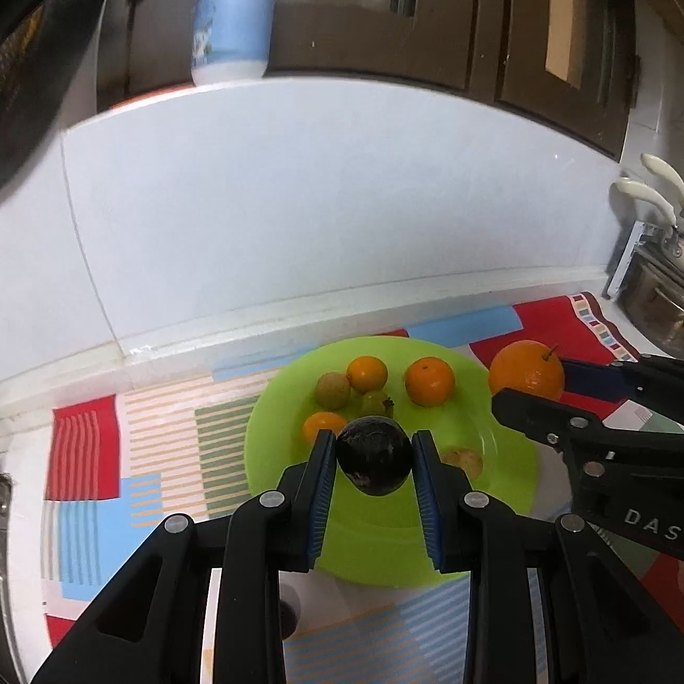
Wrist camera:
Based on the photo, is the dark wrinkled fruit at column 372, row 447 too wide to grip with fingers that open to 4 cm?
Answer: no
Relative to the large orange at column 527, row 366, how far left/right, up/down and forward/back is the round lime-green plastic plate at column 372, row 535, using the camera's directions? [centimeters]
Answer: left: 7.2, down: 10.6, forward: 4.1
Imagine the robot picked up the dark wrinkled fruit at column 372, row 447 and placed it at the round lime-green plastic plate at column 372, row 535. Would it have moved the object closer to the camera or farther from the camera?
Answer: farther
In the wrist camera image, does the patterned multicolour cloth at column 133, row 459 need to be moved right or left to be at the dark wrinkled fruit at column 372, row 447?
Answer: right
